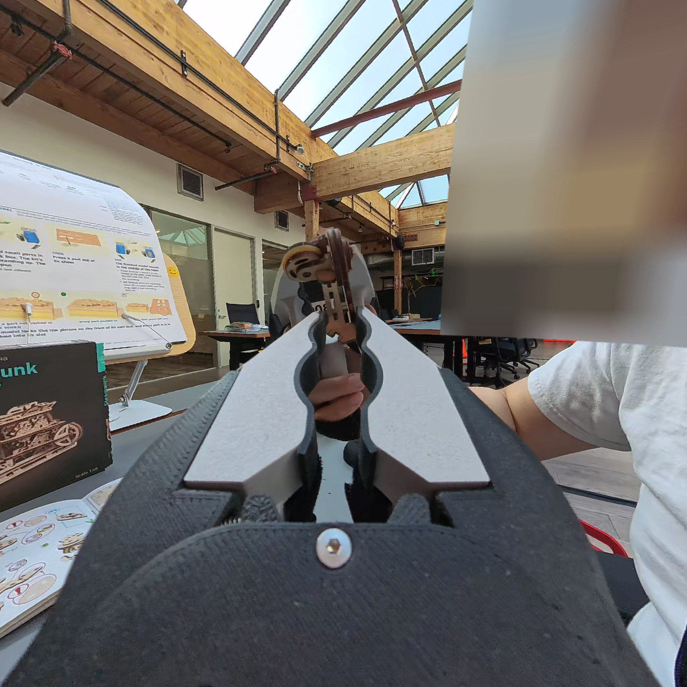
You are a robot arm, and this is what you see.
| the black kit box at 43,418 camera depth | 33.8 centimeters |
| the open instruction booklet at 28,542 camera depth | 26.1 centimeters |
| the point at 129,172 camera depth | 379.4 centimeters |
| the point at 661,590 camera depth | 20.7 centimeters |
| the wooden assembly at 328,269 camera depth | 14.5 centimeters |
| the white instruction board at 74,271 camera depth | 50.5 centimeters |
